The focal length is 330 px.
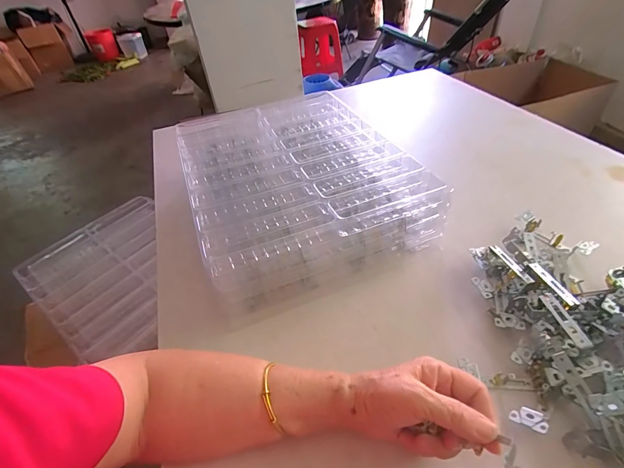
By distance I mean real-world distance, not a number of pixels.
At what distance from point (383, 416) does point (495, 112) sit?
2.594 feet

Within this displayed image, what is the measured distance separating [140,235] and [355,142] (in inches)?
22.96

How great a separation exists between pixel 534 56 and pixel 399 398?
8.775 feet

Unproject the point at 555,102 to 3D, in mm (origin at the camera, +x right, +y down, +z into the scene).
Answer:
(1208, -650, 1651)

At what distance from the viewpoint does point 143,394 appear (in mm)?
316

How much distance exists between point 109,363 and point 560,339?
1.584ft

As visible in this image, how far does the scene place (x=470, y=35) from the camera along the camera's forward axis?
2.32 meters

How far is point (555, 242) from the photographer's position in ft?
1.66

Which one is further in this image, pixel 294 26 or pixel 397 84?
pixel 294 26

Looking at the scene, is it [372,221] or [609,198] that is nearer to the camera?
[372,221]

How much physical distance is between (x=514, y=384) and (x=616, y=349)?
0.420ft

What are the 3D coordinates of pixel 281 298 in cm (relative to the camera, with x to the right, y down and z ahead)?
(-4.3, 9.1, 47.1)

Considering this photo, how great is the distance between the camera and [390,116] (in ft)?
3.46

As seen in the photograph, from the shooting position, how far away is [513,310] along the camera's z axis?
0.41 metres

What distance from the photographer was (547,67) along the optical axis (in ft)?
7.13

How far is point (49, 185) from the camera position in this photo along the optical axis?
2205 mm

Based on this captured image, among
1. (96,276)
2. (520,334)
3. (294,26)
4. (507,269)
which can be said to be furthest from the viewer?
(294,26)

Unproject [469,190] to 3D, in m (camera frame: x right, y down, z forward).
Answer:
(0.295, -0.081, 0.623)

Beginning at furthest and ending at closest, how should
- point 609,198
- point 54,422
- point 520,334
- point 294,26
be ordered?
point 294,26
point 609,198
point 520,334
point 54,422

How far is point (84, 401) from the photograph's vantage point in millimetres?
270

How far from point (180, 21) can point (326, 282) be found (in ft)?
7.31

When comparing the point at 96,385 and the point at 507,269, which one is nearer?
the point at 96,385

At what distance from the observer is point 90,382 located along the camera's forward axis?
0.29 meters
